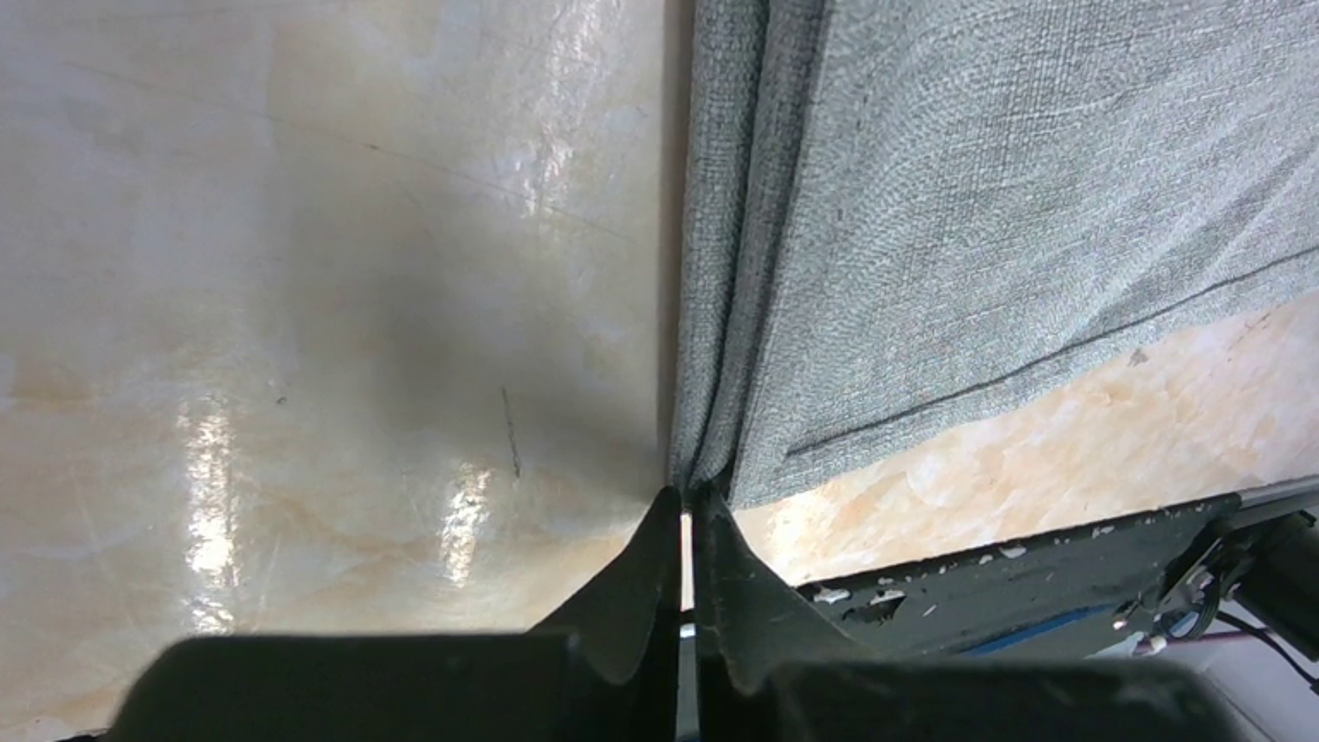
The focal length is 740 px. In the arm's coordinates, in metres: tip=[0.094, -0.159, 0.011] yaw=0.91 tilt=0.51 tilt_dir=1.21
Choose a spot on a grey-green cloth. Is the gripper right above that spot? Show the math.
Grey-green cloth: at (1012, 184)
Where the gripper would land: (678, 493)
Gap right in the picture ≈ 0.069 m
Gap up in the picture ≈ 0.054 m
Picture right, in the arm's axes = (cos(yaw), sin(yaw)) = (cos(0.91), sin(0.91)) = (0.614, 0.790)
Picture up, in the arm's axes = (-sin(yaw), cos(yaw)) = (-0.790, 0.614)
Move = gap right × picture right + gap up × picture up = 0.069 × (0.614, 0.790) + 0.054 × (-0.790, 0.614) = (0.000, 0.088) m
Target = tip + move = (0.094, -0.159) + (0.000, 0.088) = (0.094, -0.071) m
Length of the move = √(0.000² + 0.088²) = 0.088 m
Lined up (within 0.02 m)? 0.088 ≥ 0.02, so no
